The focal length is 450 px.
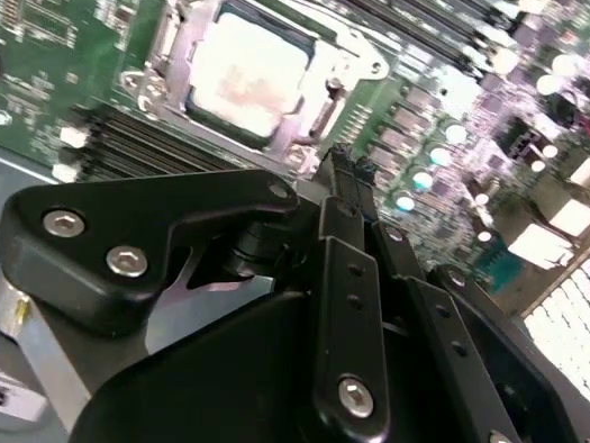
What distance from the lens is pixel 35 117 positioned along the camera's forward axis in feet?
0.703

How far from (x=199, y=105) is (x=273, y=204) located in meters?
0.108

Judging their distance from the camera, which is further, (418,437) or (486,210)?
(486,210)

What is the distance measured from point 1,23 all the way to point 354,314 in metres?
0.205

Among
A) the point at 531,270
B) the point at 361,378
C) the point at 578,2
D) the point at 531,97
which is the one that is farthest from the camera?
the point at 531,270

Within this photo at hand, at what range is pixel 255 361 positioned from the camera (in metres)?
0.070

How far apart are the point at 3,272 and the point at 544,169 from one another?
214 mm

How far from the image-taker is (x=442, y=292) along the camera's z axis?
0.327 feet

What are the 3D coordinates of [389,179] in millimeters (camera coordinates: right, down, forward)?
(46, -21, 215)

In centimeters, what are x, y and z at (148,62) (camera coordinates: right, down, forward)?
(-6.3, -6.8, 19.0)

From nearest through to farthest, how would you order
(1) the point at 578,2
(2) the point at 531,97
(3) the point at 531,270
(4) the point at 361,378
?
(4) the point at 361,378, (1) the point at 578,2, (2) the point at 531,97, (3) the point at 531,270

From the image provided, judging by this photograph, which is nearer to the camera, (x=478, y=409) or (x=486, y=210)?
(x=478, y=409)

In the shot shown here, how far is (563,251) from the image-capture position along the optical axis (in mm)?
195

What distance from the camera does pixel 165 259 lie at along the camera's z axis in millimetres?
76

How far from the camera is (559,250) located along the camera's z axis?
0.640 ft

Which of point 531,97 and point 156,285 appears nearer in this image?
point 156,285

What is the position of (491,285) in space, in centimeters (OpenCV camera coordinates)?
(10.6, 3.4, 23.7)

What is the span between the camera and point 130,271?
2.77 inches

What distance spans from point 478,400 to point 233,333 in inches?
1.62

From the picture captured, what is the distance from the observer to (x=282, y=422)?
0.063 m

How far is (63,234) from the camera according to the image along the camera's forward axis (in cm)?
7.0

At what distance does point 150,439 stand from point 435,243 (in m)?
0.203

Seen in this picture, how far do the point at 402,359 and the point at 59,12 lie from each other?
195 mm
